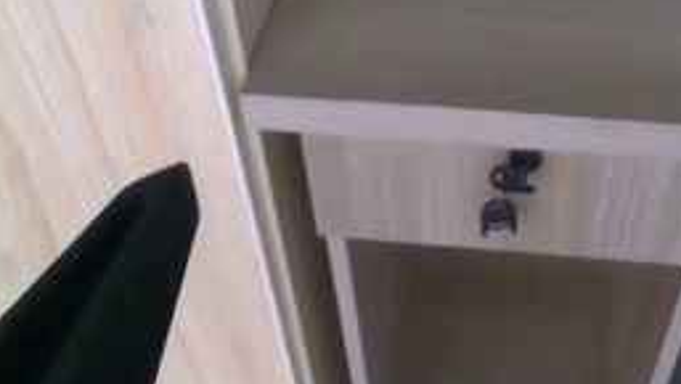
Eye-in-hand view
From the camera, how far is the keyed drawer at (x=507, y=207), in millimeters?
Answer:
540 mm
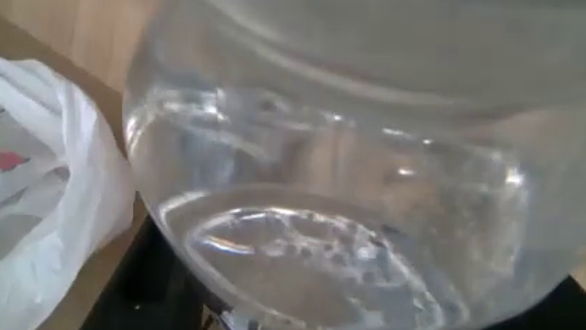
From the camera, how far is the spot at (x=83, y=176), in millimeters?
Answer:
344 mm
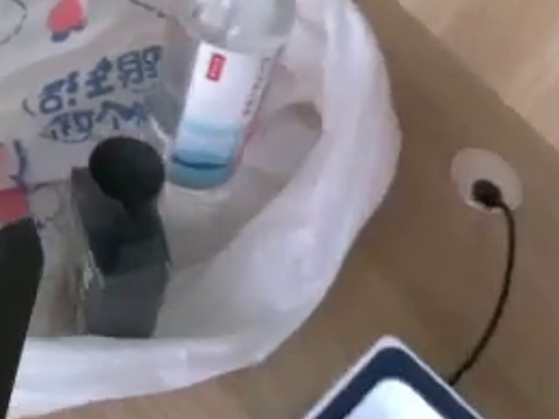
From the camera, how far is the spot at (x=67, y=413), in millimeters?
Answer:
352 mm
